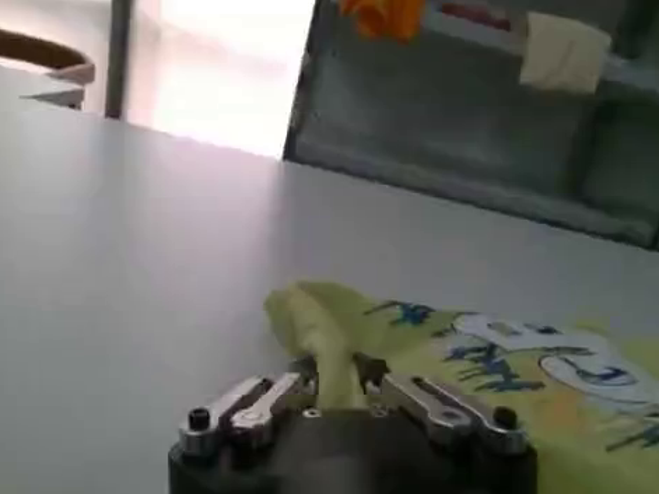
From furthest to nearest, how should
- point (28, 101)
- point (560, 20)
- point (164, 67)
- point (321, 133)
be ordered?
point (164, 67) > point (321, 133) > point (560, 20) > point (28, 101)

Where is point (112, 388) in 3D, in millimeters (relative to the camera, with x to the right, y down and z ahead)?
(-91, 59, 188)

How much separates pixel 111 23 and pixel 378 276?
1.672 meters

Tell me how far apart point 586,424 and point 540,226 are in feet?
1.551

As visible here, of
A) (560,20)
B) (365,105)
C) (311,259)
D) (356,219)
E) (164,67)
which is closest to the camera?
(311,259)

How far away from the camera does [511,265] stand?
0.469 meters

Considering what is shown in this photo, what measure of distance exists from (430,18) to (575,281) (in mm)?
844

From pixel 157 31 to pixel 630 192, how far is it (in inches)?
62.98

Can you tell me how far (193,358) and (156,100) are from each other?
1670 millimetres

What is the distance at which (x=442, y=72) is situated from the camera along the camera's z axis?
4.728 feet

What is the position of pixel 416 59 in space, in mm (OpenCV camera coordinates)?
(262, -571, 1425)

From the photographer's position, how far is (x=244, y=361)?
0.226 metres

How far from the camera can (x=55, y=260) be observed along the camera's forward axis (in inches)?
10.43

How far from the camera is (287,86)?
5.343ft

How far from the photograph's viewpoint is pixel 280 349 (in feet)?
0.775

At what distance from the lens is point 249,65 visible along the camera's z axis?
63.61 inches

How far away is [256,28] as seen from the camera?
1.575 meters

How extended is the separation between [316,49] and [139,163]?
2.067 ft

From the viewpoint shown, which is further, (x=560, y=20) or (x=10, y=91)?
(x=560, y=20)

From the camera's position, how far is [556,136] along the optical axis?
152.3 cm

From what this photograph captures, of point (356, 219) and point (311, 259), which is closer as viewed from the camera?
point (311, 259)

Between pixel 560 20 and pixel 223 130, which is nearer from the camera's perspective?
pixel 560 20

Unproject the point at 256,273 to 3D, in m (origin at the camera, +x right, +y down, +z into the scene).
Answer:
(-0.050, 0.018, 0.315)
